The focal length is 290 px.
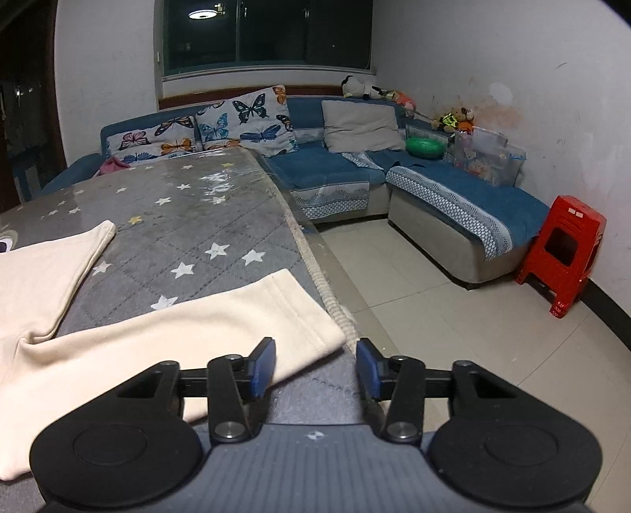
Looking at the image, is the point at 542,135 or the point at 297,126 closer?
the point at 542,135

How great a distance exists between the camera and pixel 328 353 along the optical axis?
168 millimetres

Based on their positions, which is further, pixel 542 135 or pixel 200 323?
pixel 542 135

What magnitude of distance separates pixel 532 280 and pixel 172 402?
1.731m

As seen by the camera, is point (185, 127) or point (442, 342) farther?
point (185, 127)

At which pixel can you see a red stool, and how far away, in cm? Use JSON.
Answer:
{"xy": [564, 252], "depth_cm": 99.4}

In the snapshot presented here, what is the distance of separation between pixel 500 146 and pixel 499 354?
1.198 meters

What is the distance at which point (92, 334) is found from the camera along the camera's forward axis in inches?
6.11

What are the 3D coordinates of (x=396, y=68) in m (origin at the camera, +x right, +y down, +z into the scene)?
(0.748, -1.890, 2.158)

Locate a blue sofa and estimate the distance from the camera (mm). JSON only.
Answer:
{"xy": [338, 166], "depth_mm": 1554}

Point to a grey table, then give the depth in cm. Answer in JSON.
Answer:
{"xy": [189, 220], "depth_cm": 31.1}

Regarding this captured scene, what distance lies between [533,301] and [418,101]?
6.075 ft

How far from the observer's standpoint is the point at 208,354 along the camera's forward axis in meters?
0.163

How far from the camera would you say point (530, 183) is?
136.6 cm

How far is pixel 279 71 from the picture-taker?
2.075m

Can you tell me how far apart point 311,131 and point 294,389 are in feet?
6.693

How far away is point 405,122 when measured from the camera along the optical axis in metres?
2.027

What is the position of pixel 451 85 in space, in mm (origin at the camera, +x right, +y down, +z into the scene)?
(1010, -1401, 1682)

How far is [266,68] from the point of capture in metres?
2.022

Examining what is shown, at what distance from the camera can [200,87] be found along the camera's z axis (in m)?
1.890
